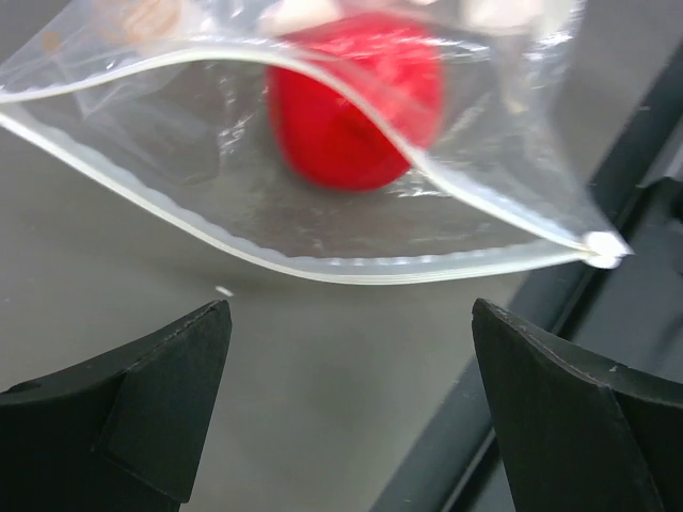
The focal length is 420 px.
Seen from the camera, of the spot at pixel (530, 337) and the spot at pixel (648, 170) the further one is the spot at pixel (648, 170).
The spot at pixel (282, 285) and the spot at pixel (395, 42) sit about 0.118 m from each other.
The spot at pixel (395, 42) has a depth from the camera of 0.159 m.
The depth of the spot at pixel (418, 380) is 0.209 m.
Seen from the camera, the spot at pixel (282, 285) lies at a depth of 0.205 m.
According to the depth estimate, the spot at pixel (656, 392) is 0.068 m from the camera.
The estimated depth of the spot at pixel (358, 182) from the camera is 0.196 m.
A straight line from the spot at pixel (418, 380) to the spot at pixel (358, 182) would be 0.102 m long.
